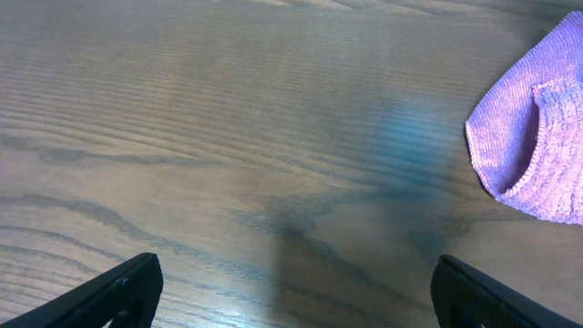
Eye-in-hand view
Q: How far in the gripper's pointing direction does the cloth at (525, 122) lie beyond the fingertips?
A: 13.5 cm or so.
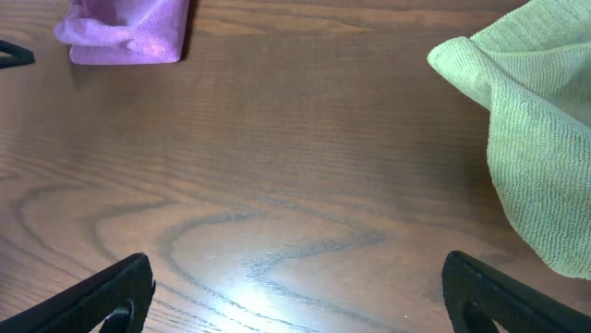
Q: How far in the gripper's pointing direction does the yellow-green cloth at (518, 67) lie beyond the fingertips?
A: 16.1 cm or so.
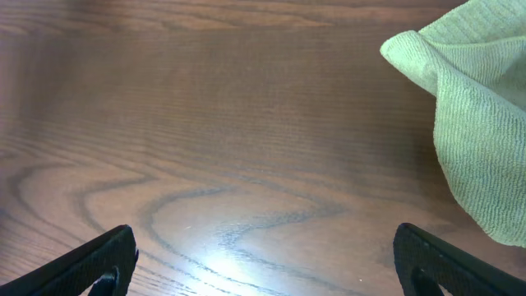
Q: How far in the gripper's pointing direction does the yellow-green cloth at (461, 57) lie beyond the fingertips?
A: 16.1 cm or so.
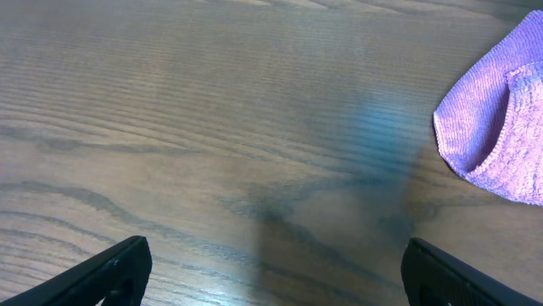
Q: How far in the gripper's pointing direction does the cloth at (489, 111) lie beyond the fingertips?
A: 13.7 cm or so.
